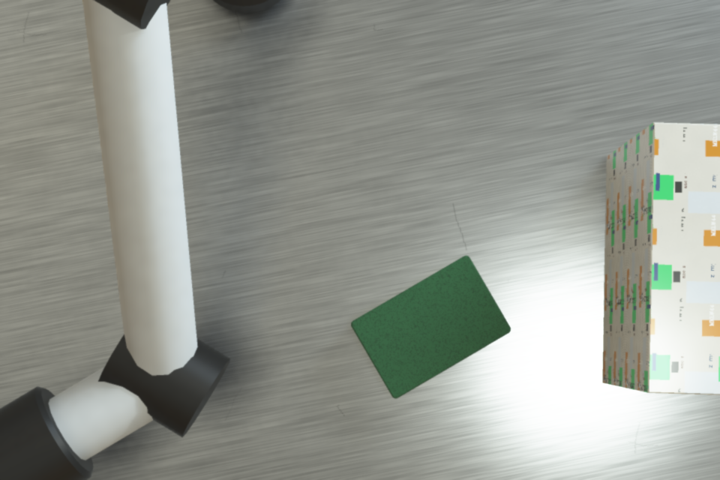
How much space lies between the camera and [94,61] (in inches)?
38.23

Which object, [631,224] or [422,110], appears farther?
[422,110]

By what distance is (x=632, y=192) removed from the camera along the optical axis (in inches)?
46.21

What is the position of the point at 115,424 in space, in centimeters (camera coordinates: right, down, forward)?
(-15.0, 11.3, 111.2)

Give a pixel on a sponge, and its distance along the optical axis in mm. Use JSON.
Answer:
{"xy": [430, 327], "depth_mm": 1263}

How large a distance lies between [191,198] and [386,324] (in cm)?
17.1

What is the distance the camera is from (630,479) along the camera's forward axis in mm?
1296

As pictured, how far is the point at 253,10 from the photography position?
1.300m

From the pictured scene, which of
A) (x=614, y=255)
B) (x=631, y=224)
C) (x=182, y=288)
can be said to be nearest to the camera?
(x=182, y=288)

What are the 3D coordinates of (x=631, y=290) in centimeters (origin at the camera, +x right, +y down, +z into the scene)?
(17.4, 3.2, 116.5)

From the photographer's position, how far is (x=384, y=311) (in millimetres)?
1264

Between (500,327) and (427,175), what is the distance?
12.5 centimetres

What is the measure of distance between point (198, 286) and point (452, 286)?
0.605ft

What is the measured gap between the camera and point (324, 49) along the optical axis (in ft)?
4.305

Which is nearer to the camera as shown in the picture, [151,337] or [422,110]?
[151,337]

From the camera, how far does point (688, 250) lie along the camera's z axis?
109.1cm

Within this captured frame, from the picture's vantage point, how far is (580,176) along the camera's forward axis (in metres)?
1.307

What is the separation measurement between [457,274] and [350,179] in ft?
0.357
